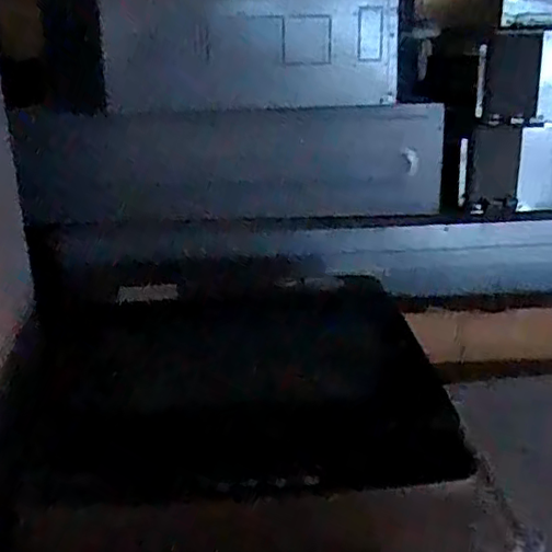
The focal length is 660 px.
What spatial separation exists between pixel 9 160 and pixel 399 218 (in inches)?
30.60

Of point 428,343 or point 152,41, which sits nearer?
point 152,41

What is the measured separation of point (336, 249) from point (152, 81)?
49.7 centimetres

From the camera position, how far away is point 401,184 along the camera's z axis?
1389 millimetres

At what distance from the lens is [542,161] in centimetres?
143.1

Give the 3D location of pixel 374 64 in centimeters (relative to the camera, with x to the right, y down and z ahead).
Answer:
(18.9, -40.9, 127.3)

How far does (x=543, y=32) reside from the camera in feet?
4.405

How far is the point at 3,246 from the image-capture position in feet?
3.579

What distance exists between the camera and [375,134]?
1.330 metres

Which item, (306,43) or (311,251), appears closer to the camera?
(306,43)

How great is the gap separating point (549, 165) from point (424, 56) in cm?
35.8

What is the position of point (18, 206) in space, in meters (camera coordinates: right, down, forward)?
(-0.450, -0.121, 1.146)

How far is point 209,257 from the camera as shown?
4.396ft

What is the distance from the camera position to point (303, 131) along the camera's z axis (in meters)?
1.315

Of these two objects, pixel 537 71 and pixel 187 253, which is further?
pixel 537 71

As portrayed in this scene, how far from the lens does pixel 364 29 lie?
1264 millimetres

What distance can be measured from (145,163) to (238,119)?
0.679ft

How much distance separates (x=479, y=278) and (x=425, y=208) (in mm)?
183

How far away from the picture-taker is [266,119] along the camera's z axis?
1.298 m

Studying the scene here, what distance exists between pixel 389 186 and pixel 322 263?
214 mm

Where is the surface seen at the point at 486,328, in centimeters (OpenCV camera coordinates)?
(41.7, 10.3, 132.4)
